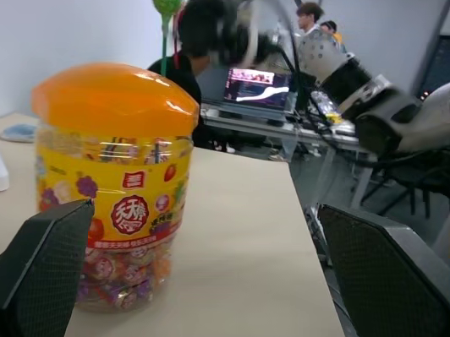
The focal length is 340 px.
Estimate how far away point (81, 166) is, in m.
0.254
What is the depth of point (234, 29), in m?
0.380
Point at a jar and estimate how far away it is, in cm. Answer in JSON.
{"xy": [114, 182], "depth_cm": 25.6}
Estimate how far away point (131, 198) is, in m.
0.263
